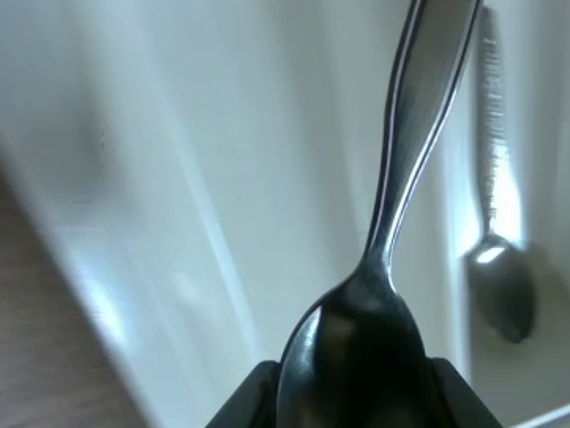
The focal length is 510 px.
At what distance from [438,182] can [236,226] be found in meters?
0.074

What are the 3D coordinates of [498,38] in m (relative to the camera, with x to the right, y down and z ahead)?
(0.072, -0.059, 0.163)

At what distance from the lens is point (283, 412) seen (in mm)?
81

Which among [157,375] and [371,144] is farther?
[157,375]

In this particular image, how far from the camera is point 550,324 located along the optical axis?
8.17 inches

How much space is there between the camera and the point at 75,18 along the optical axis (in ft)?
0.465

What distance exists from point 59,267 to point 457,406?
0.144 meters

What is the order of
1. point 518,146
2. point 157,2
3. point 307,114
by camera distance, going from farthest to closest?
1. point 518,146
2. point 307,114
3. point 157,2

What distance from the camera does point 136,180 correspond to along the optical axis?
166mm

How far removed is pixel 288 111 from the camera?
0.536 feet

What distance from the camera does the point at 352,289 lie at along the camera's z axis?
0.275 feet

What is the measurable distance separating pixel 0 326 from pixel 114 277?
0.130ft

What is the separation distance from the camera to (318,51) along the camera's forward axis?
0.155 metres

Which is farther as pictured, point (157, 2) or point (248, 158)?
point (248, 158)

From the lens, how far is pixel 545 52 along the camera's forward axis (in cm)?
16.8

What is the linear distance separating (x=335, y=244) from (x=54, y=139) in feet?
0.317

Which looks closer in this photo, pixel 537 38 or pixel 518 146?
pixel 537 38

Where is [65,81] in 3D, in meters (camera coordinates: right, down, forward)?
(-0.059, -0.037, 0.149)

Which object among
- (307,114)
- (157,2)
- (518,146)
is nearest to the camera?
(157,2)

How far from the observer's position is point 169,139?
162mm

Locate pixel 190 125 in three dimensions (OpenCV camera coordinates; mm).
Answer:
(-28, -27, 161)

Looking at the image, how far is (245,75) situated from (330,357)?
0.327ft

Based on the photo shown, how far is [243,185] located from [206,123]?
0.96 inches
